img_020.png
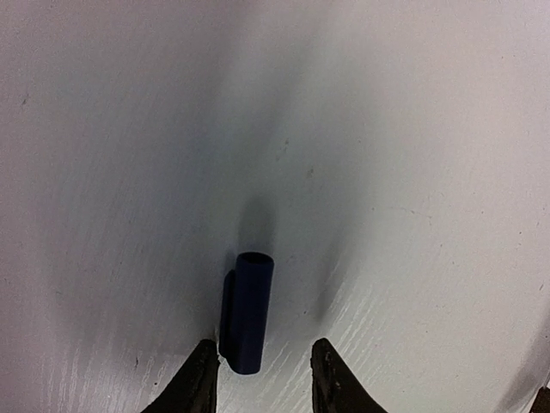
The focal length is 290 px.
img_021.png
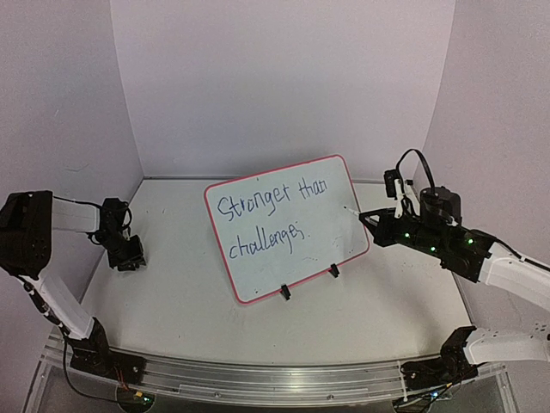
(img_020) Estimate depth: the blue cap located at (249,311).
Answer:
About 85 mm.
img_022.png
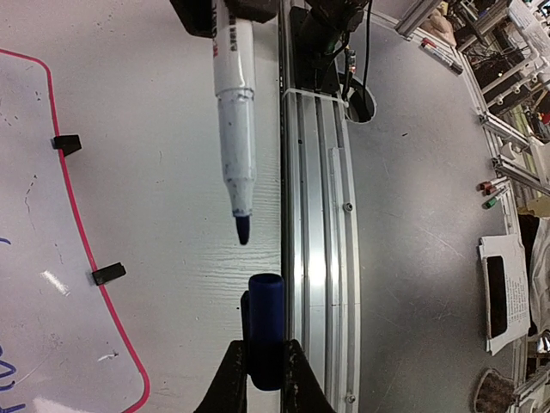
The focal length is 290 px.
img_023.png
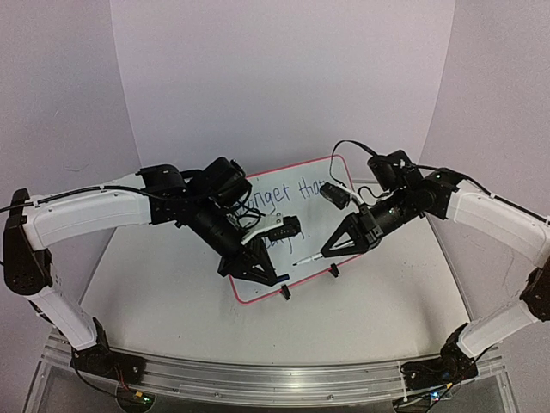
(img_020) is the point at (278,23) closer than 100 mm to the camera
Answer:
yep
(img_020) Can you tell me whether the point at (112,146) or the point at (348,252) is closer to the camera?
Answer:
The point at (112,146) is closer.
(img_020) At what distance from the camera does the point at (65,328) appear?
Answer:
86 mm, roughly.
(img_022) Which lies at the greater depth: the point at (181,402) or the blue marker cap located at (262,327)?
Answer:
My answer is the point at (181,402).
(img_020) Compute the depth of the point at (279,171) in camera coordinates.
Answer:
The point at (279,171) sits about 88 mm away.
